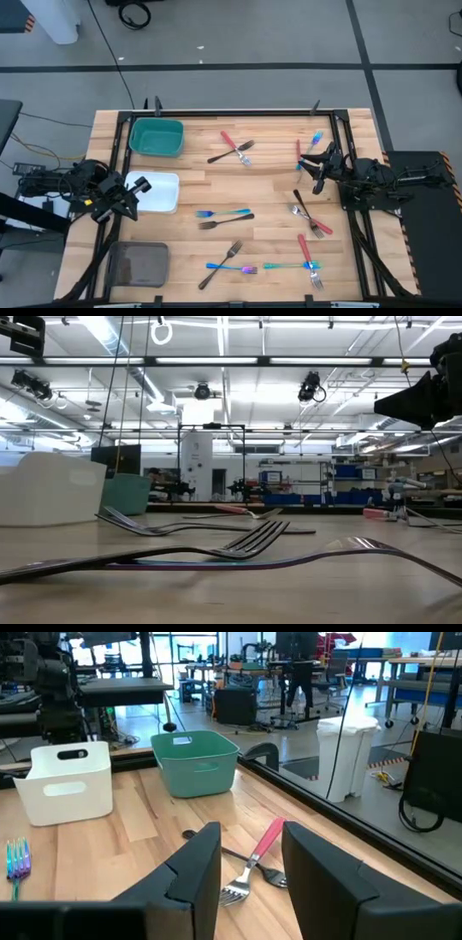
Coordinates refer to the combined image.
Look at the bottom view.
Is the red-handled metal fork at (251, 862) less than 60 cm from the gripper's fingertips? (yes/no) Yes.
